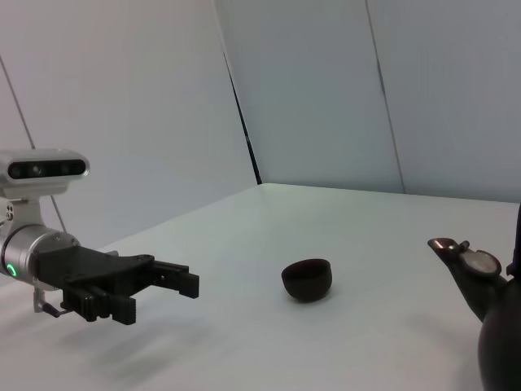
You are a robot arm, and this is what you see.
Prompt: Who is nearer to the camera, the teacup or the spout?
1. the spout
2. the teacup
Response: 1

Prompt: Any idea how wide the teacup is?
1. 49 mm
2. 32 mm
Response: 1

